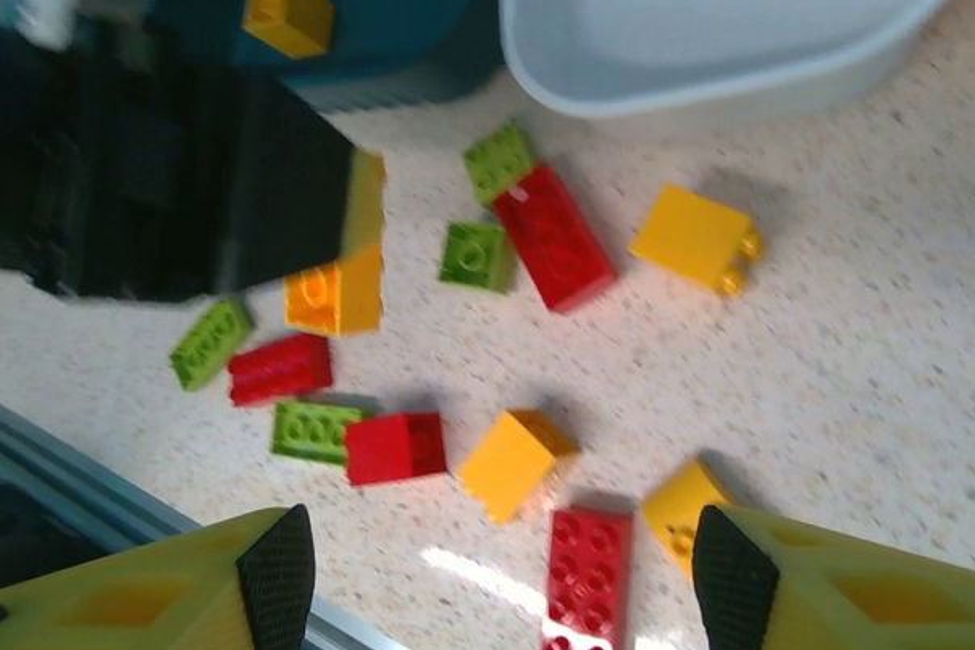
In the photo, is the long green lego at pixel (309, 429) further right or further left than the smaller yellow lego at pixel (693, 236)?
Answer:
left
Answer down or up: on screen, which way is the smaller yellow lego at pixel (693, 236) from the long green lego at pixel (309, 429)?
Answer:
up
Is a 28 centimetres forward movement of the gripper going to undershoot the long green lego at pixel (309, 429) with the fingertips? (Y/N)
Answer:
N.
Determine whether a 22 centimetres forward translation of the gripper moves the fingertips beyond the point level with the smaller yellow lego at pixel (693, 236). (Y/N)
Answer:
Y.
